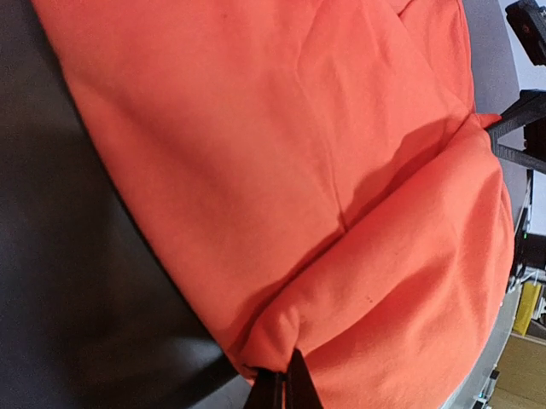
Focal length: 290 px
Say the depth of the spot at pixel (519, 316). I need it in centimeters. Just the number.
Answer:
74.3
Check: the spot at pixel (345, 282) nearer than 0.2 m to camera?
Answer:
yep
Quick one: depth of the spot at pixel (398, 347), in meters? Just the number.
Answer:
0.118
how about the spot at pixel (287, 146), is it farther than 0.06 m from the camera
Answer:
yep
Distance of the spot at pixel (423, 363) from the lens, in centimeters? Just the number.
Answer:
12.9
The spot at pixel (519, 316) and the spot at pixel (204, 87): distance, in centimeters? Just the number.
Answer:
118.3
